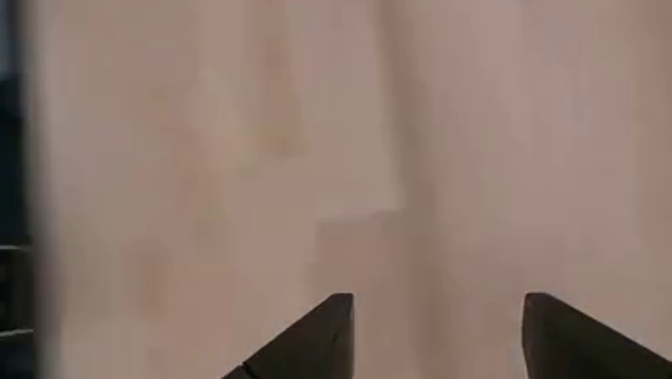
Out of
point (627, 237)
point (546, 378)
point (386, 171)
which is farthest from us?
point (386, 171)

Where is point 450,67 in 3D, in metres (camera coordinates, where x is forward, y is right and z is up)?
(0.242, 0.049, 0.052)

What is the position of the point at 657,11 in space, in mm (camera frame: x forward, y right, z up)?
(214, 127, 70)

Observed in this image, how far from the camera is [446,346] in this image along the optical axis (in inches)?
8.99

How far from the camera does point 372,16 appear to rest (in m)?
0.258

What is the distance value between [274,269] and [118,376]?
9.7 cm

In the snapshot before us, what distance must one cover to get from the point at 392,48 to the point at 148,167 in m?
0.133

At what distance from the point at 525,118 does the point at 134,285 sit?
19.9 centimetres

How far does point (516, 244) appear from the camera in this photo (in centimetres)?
22.3

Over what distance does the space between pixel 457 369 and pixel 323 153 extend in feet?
0.360

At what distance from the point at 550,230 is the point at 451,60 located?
0.272 feet

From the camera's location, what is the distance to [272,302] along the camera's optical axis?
259 mm

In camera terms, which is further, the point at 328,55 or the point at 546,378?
the point at 328,55

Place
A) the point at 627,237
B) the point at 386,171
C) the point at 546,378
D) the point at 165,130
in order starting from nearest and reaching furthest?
the point at 546,378 < the point at 627,237 < the point at 386,171 < the point at 165,130

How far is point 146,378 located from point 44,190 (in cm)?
11.3

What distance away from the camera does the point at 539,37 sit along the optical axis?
23.0cm

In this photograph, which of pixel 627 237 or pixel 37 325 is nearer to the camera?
pixel 627 237

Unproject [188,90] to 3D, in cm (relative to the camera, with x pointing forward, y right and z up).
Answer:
(28.8, -7.0, 4.8)

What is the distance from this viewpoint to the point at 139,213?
28.9cm

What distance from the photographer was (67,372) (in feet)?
0.960

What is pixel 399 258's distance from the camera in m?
0.240

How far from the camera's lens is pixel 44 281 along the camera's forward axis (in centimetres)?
30.4

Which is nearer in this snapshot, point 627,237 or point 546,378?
point 546,378
